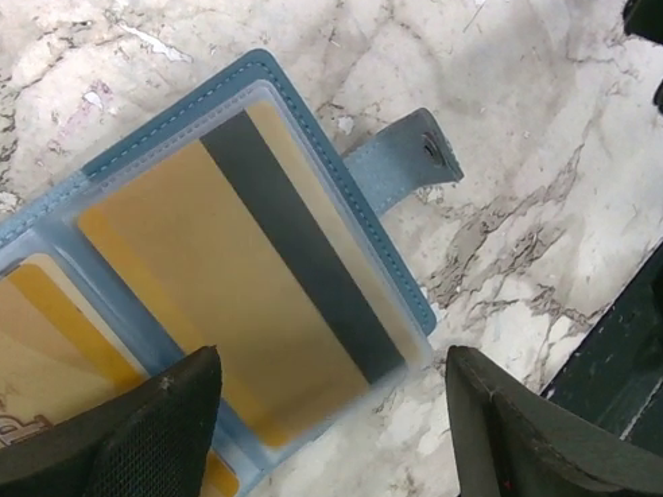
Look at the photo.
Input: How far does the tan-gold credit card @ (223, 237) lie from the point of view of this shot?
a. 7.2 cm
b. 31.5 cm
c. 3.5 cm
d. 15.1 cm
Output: d
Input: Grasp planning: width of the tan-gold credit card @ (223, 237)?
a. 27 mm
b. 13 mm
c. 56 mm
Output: c
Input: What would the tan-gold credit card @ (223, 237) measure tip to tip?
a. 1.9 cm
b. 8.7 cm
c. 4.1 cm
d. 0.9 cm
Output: b
